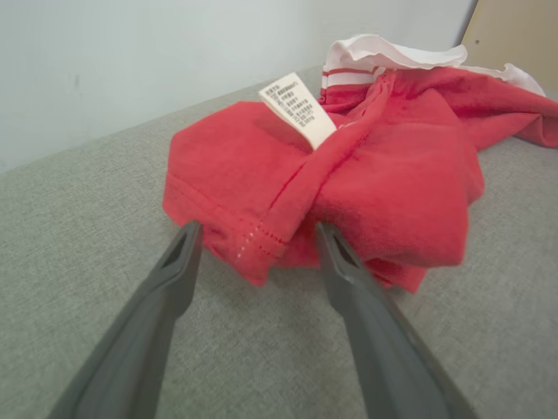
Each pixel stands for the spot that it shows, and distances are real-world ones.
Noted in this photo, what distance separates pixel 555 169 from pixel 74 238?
1.160 ft

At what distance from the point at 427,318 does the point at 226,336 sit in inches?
3.41

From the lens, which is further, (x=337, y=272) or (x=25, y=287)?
(x=25, y=287)

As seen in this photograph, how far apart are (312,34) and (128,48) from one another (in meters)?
0.379

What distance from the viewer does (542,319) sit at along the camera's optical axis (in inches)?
5.37

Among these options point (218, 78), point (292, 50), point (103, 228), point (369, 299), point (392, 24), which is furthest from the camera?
point (392, 24)

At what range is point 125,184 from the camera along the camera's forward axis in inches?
6.54

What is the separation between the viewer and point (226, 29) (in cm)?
44.3

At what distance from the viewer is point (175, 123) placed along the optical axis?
0.783 ft

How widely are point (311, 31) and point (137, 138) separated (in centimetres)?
50.7

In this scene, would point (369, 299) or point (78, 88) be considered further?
point (78, 88)

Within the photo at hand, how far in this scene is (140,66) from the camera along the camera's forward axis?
14.76 inches

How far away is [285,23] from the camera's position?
20.51 inches

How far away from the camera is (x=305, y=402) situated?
0.092 metres

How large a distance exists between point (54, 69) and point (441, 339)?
1.457ft

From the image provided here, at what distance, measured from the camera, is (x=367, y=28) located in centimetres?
69.7

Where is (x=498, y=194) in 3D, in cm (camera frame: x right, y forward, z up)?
(15.2, 20.6, 1.1)

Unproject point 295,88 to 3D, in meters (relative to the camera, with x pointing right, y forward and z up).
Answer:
(0.007, 0.125, 0.053)

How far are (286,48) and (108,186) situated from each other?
50.6cm

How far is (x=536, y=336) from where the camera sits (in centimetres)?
12.9

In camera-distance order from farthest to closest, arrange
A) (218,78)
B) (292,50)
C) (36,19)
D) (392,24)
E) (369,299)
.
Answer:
(392,24), (292,50), (218,78), (36,19), (369,299)

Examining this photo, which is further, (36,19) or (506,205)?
(36,19)

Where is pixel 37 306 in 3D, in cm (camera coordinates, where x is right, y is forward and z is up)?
(-10.1, 10.2, -4.1)
